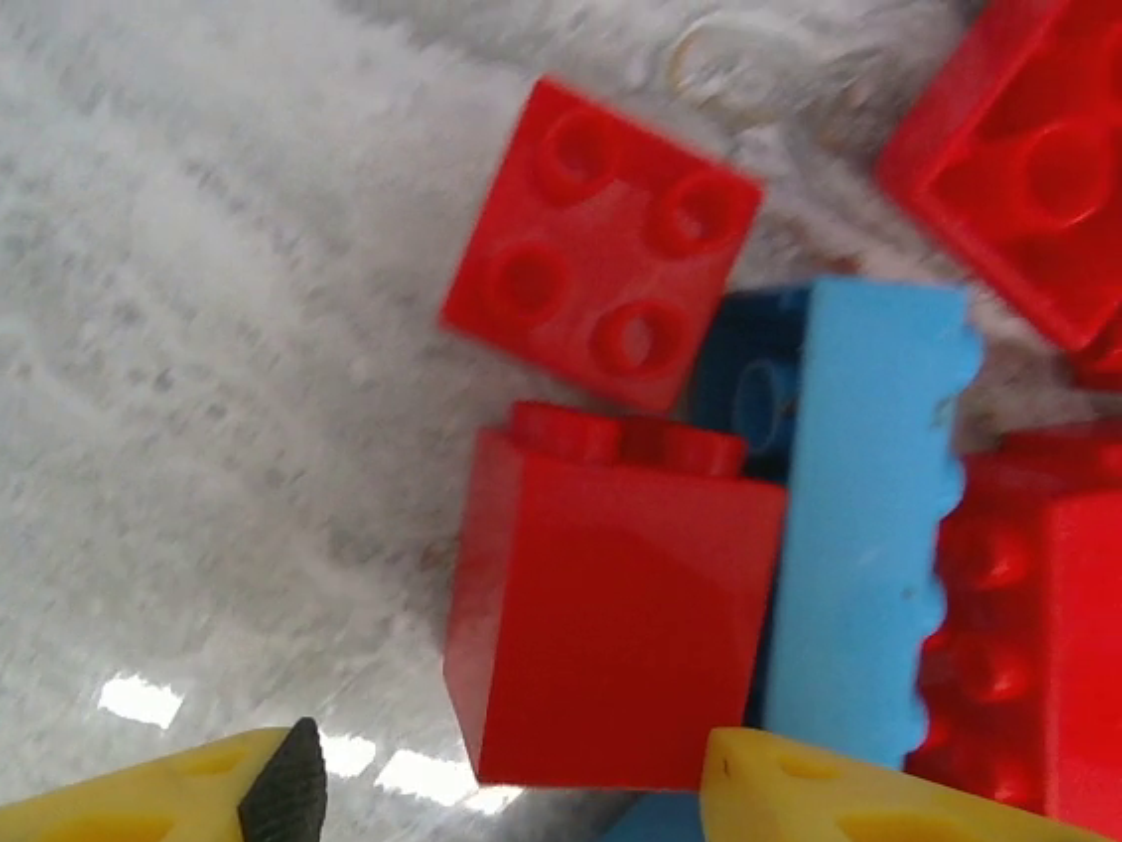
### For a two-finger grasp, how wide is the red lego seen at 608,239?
~3.1cm.

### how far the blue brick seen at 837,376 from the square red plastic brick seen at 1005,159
~3.6cm.

